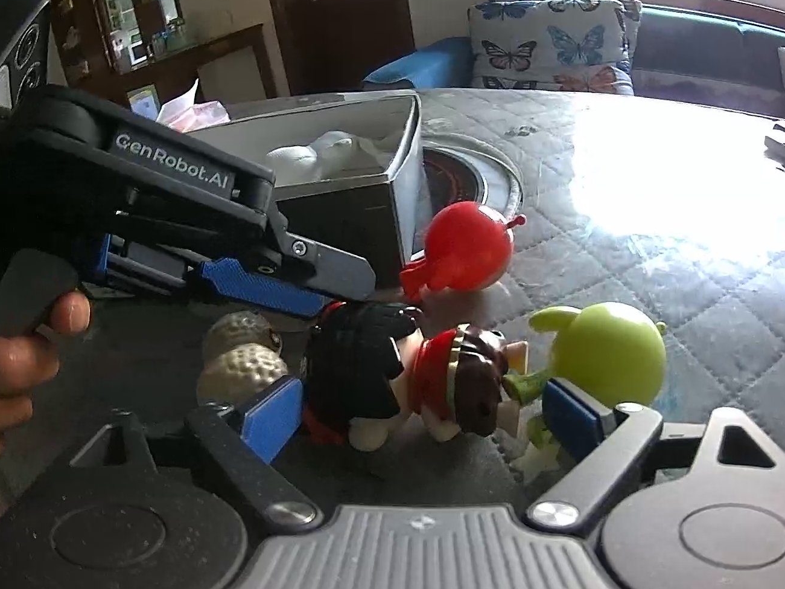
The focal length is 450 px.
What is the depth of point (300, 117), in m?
0.39
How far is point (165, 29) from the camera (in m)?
2.26
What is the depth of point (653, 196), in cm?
31.8
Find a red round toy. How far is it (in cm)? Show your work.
Position in the image: (467, 238)
Opposite edges: (427, 233), (499, 277)
Apparent size = √((499 − 427)² + (277 − 233)²) = 84 px
Real size ≈ 4.5 cm
Distance = focal length × real size ÷ apparent size = 450 × 4.5 ÷ 84 = 24.1 cm
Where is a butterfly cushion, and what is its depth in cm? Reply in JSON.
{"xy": [558, 42], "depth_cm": 139.8}
